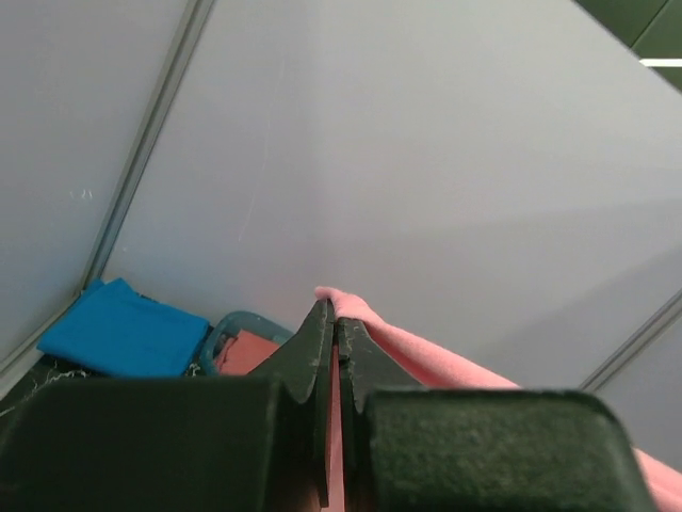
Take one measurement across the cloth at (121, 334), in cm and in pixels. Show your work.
Physical size ≈ 23.6 cm
Edge pixels: (69, 309), (187, 365)
Apparent size = sqrt((187 - 69)^2 + (365 - 309)^2) = 131 px
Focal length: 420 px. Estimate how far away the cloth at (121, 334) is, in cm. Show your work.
Depth = focal length * physical size / apparent size = 420 * 23.6 / 131 = 75.7 cm
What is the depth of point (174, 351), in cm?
80.1
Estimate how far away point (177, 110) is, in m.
0.756
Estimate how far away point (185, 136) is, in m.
0.776
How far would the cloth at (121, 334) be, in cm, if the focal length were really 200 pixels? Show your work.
Depth = focal length * physical size / apparent size = 200 * 23.6 / 131 = 36.0 cm
